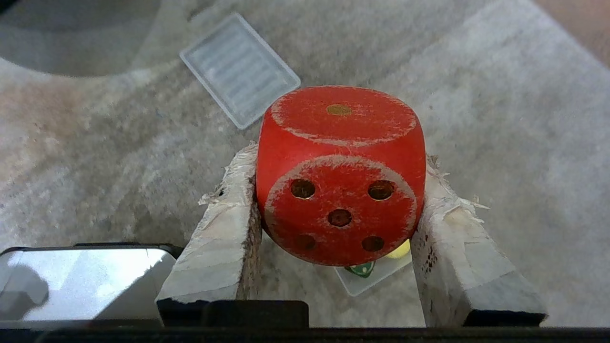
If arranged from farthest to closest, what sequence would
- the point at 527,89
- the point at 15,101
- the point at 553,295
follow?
the point at 15,101 → the point at 527,89 → the point at 553,295

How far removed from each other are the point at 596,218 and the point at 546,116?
0.239 metres

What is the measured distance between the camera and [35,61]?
2.635 ft

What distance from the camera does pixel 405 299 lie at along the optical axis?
61.8 centimetres

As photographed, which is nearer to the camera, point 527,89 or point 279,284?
point 279,284

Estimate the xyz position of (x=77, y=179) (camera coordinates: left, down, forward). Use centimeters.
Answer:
(53.7, 1.2, 71.8)

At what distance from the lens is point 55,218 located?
2.298ft

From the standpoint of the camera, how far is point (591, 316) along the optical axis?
1.981 ft

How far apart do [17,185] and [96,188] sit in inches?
7.83

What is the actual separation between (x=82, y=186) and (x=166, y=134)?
0.227 meters

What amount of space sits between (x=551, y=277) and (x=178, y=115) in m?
0.890

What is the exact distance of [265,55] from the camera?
75.6 cm

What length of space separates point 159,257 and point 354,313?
39.4 centimetres

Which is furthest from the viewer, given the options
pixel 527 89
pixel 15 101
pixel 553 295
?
pixel 15 101

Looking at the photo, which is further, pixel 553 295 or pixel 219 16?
pixel 219 16

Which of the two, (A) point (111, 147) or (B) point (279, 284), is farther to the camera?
(A) point (111, 147)

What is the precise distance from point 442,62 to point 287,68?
14.65 inches

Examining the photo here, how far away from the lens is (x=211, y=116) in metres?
0.731

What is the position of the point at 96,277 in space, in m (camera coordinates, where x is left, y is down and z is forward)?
(0.285, 0.140, 0.416)

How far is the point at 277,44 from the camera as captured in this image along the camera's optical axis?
76.3cm

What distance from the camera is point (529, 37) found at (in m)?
0.730

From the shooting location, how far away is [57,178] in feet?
2.369

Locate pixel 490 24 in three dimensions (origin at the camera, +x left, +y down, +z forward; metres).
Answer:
(-0.452, -0.369, 0.743)
